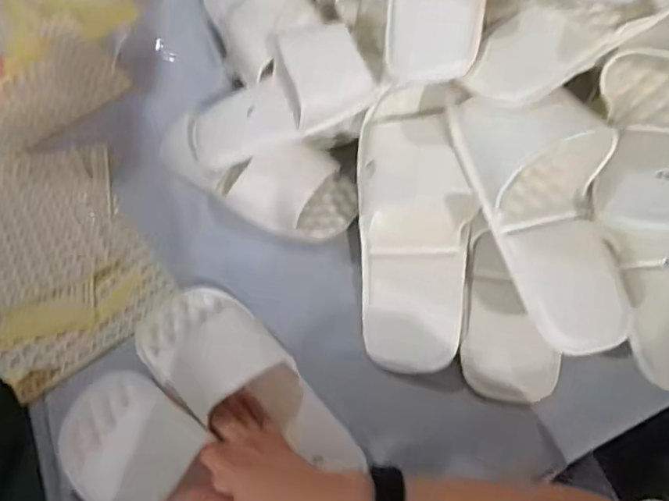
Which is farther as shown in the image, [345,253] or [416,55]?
[345,253]

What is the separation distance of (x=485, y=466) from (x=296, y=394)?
0.172 m

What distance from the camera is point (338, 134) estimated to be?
0.606 meters

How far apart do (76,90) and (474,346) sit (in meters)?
0.537

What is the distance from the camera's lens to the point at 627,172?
46.1cm

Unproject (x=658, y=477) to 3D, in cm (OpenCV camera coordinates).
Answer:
(55.2, 38.8, 96.3)

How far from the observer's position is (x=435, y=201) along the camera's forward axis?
1.711 feet

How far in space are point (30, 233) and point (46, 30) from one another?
28.7cm

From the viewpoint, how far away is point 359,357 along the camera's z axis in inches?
20.67

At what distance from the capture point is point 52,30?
0.702 m

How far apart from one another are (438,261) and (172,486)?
293 millimetres

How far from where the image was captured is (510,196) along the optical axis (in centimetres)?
47.7

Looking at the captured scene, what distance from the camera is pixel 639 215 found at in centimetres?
44.0

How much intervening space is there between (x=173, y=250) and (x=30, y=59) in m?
0.322

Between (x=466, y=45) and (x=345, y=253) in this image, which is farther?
(x=345, y=253)

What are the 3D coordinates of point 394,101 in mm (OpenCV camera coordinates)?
(58, -145, 548)

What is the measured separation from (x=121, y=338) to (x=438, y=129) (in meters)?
0.354

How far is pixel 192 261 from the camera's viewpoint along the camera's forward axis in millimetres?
574

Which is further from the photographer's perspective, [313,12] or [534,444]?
[313,12]

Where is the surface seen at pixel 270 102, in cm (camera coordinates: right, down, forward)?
(-6.4, -14.8, 56.6)

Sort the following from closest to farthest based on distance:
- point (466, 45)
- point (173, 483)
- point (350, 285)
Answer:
point (173, 483)
point (466, 45)
point (350, 285)

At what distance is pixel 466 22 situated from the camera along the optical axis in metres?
0.491

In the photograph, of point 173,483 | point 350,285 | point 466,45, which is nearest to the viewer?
point 173,483
